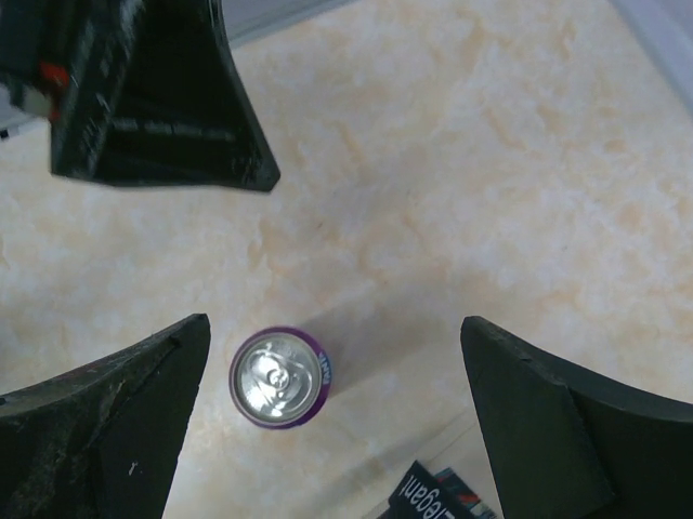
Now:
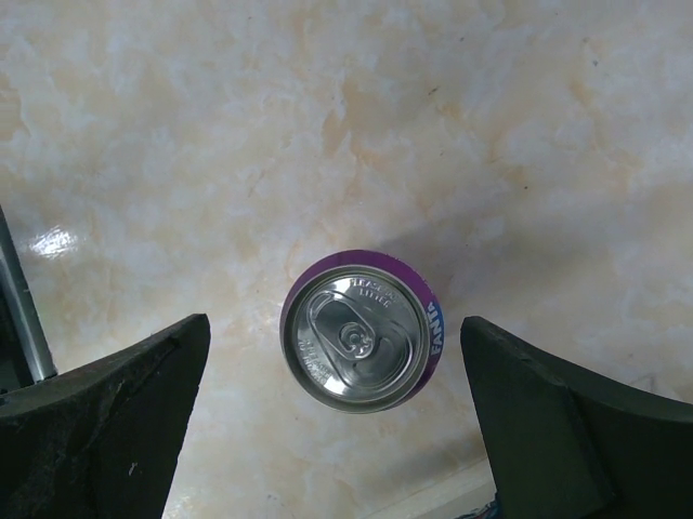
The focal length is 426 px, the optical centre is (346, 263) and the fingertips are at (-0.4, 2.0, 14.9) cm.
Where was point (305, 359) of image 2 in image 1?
[247, 395]
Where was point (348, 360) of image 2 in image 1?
[273, 391]
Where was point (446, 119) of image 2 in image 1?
[330, 242]
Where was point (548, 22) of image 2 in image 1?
[385, 182]
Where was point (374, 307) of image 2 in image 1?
[287, 357]
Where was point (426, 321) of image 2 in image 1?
[318, 364]
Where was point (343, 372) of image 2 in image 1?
[271, 400]
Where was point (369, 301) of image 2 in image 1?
[284, 354]
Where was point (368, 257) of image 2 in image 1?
[283, 330]
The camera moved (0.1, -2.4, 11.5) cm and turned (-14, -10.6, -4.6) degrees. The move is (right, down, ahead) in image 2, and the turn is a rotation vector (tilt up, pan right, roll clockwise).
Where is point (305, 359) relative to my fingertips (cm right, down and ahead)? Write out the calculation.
Match in image 1: (247, 395)
Lens distortion: small
Without the rotation = (247, 395) rotated by (14, 10.6, 4.6) degrees = (325, 280)
Disparity in y = 280 − 359 = -79 px
Pixels from centre = 280 − 263 = 17 px
Depth = (focal length × move down − pixels from centre × move ahead) ÷ disparity = (426 × (-2.4) − 17 × 11.5) ÷ (-79) = (-1022.4 − 195.5) ÷ (-79) = -1217.9 ÷ (-79) = 15.4 cm
Right of the camera = (x − centre x) × depth ÷ focal length = (305 − 346) × 15.4 ÷ 426 = -1.5 cm
Down from the camera = (y − centre y) × depth ÷ focal length = (359 − 263) × 15.4 ÷ 426 = 3.5 cm
From the fingertips = (right, down, depth) − fingertips = (-1.5, 3.5, 15.4) − (-0.4, 2.0, 14.9) = (-1.1, 1.5, 0.5) cm
Is that point where the fingertips would close? maybe
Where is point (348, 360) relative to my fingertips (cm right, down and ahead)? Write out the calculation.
Match in image 1: (273, 391)
Lens distortion: small
Without the rotation = (273, 391) rotated by (14, 10.6, 4.6) degrees = (349, 279)
Disparity in y = 279 − 360 = -81 px
Pixels from centre = 279 − 263 = 16 px
Depth = (focal length × move down − pixels from centre × move ahead) ÷ disparity = (426 × (-2.4) − 16 × 11.5) ÷ (-81) = (-1022.4 − 184) ÷ (-81) = -1206.4 ÷ (-81) = 14.9 cm
Right of the camera = (x − centre x) × depth ÷ focal length = (348 − 346) × 14.9 ÷ 426 = 0.1 cm
Down from the camera = (y − centre y) × depth ÷ focal length = (360 − 263) × 14.9 ÷ 426 = 3.4 cm
From the fingertips = (right, down, depth) − fingertips = (0.1, 3.4, 14.9) − (-0.4, 2.0, 14.9) = (0.5, 1.4, 0.0) cm
Is that point where the fingertips would close? yes
